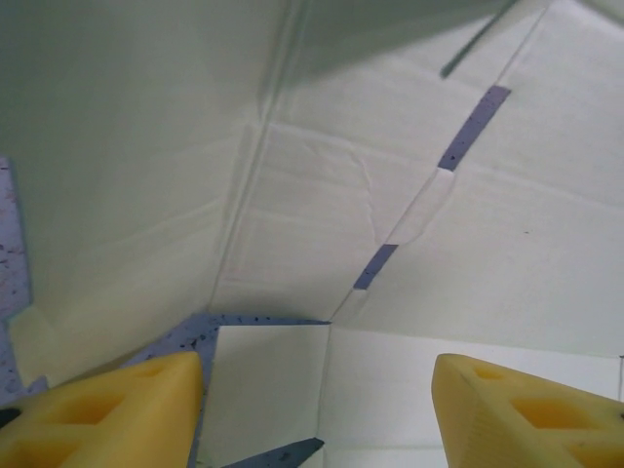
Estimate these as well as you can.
> How far back from the lens is the surface at 465,51? [centimeters]
6.7
> Need the farther of the surface at 307,277 and the surface at 408,390 from the camera.
surface at 408,390
> The surface at 284,87 or the surface at 263,277, farther from camera?
surface at 263,277
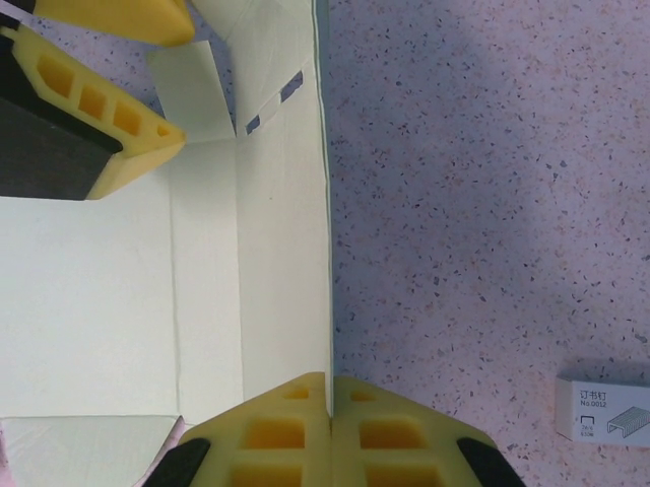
> How far back from the lens is the surface at 534,318? [centimeters]
22.4
> Need the farther of the surface at 69,284 and the surface at 25,38 from the camera.
surface at 69,284
> The surface at 634,402 or the surface at 557,122, farther from camera?
surface at 557,122
